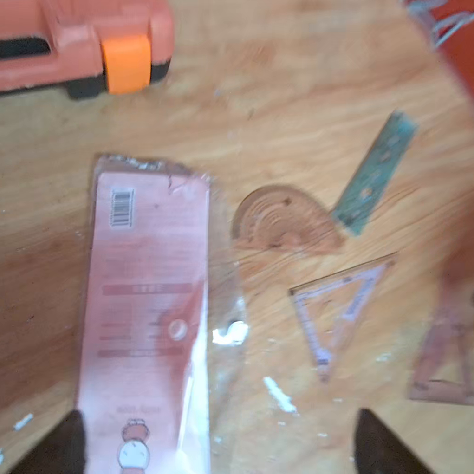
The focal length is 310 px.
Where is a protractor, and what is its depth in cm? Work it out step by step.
Pixel: (284, 221)
Opposite edges: (287, 251), (291, 186)
Size in pixels = sqrt((291 - 287)^2 + (251 - 186)^2) = 65 px
Real size ≈ 5.2 cm
Depth = focal length * real size / size in pixels = 310 * 5.2 / 65 = 24.8 cm
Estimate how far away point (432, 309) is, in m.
0.254
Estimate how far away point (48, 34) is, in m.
0.191
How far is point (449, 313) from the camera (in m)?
0.257
